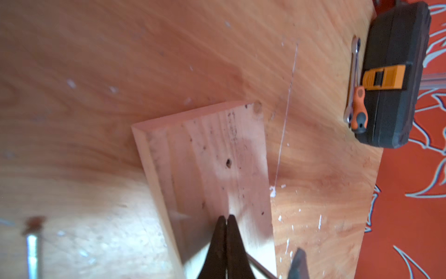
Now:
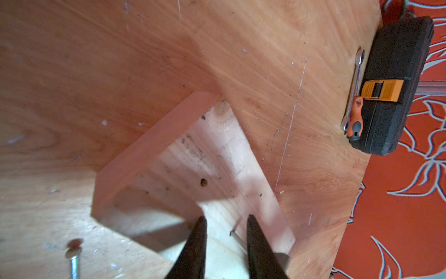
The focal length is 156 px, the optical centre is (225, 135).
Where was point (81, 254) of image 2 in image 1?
[42, 235]
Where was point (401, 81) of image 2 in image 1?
[403, 66]
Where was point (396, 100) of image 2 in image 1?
[400, 86]
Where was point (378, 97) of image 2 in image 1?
[381, 86]
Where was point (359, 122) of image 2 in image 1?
[364, 113]
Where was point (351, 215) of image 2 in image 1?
[368, 223]
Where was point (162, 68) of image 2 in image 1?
[137, 32]
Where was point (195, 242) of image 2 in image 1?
on the gripper
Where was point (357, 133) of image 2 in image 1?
[362, 125]
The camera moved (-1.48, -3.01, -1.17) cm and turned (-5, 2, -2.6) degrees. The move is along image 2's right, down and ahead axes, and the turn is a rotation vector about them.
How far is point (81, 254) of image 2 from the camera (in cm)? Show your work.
Match in image 1: (42, 235)
Lens distortion: small, but non-square pixels can throw off triangulation
Estimated depth: about 9.6 cm
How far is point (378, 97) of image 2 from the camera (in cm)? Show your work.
Match in image 1: (381, 86)
Lens distortion: small
With the camera's turn undone = (381, 86) rotated by (5, -2, 2.6) degrees = (377, 80)
Shift in y = 80 - 97 = -17 px
Pixels from centre = 80 - 135 = -55 px
Depth = (focal length * move down - pixels from centre * move ahead) / shift = (156 * (-3.01) - (-55) * (-1.17)) / (-17) = (-469.56 - 64.35) / (-17) = -533.91 / (-17) = 31.4 cm
